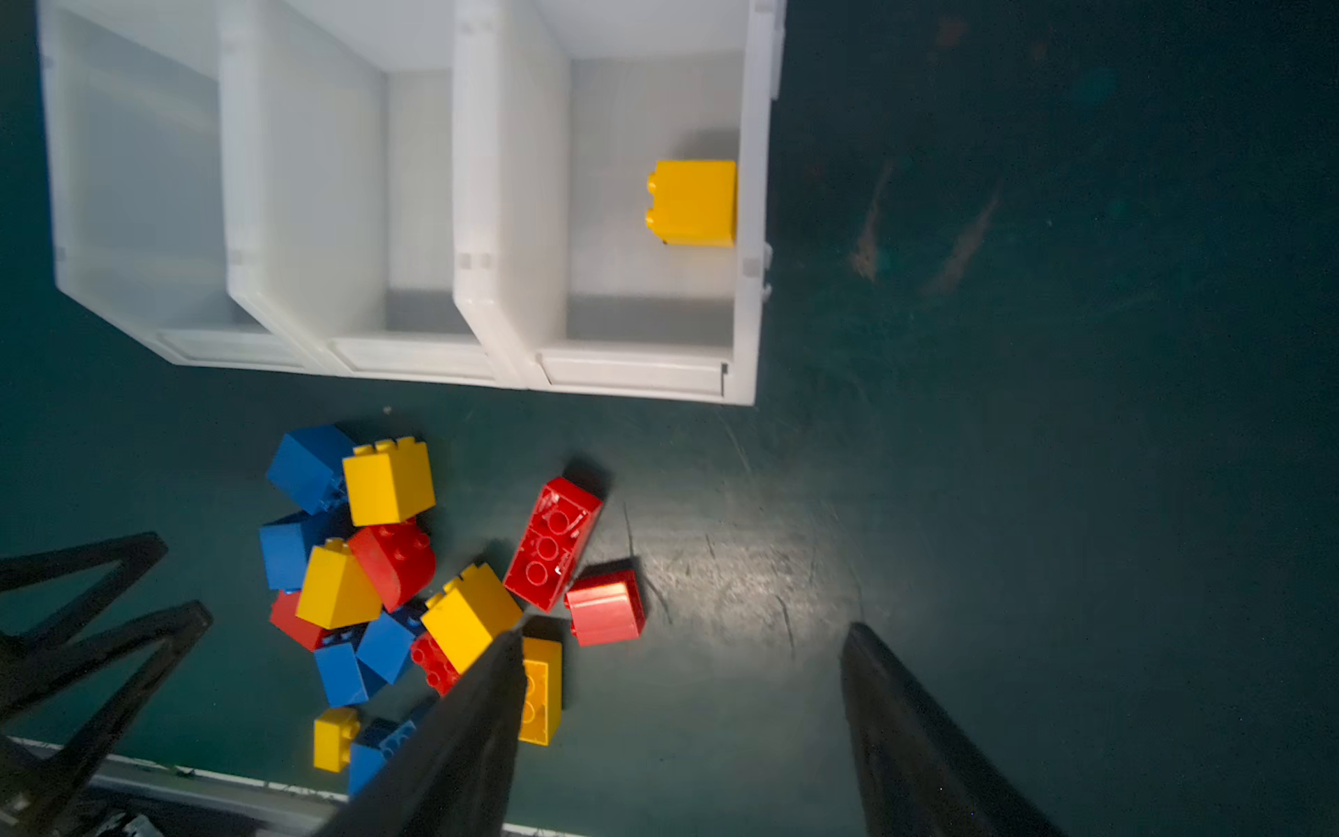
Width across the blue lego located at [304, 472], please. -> 4.5 cm.
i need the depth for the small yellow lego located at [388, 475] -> 27.4 cm.
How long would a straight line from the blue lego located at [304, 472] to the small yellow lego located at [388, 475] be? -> 5.6 cm.
